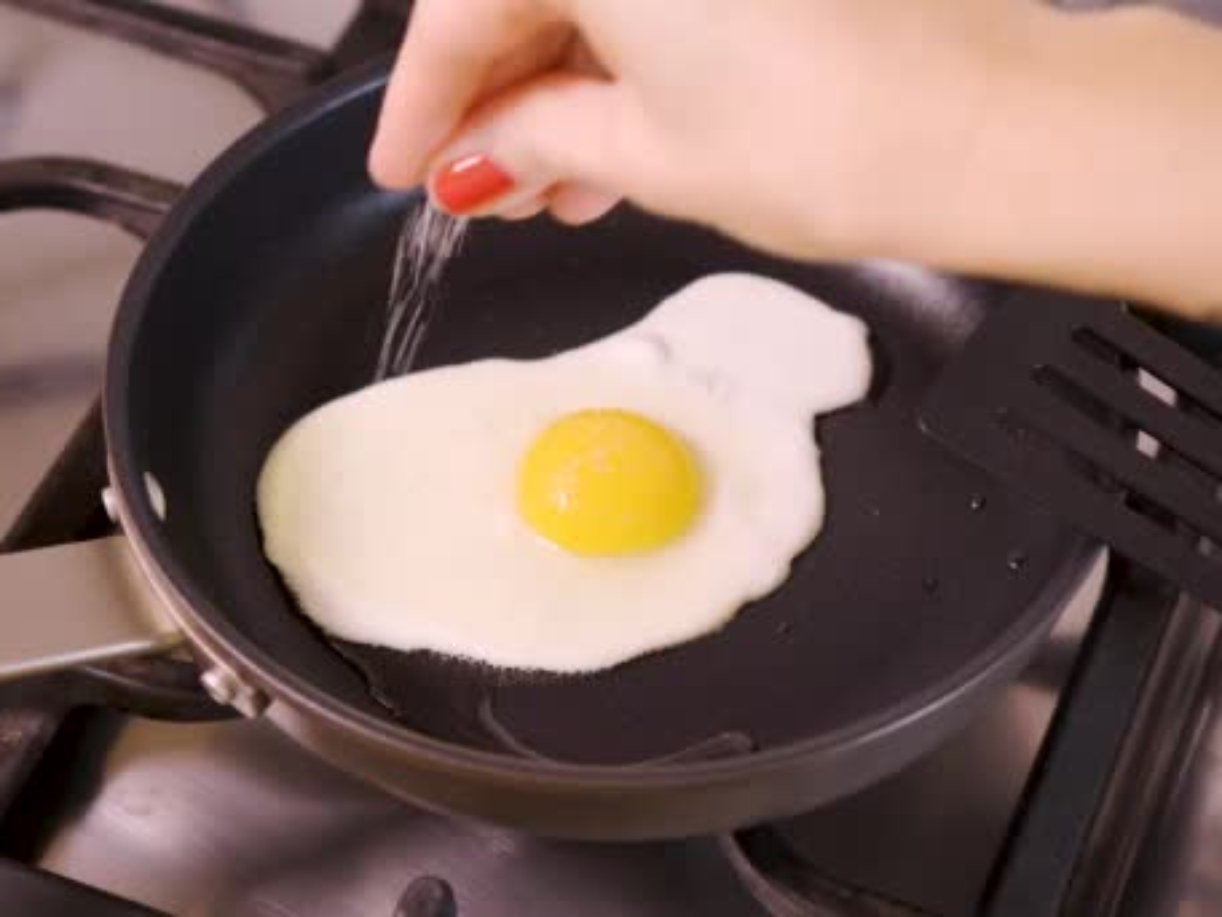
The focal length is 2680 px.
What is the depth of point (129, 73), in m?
0.66
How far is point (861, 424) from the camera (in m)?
0.58
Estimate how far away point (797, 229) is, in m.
0.46
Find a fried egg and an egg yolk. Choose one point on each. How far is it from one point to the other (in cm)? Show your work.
Fried egg: pixel (569, 483), depth ≈ 54.5 cm
Egg yolk: pixel (609, 483), depth ≈ 54.0 cm
Offset in the image plane ≈ 0.8 cm
Depth offset = 54.5 − 54.0 = 0.5 cm
Straight-line distance = √(offset in the image plane² + depth offset²) = √(0.8² + 0.5²) = 0.9 cm
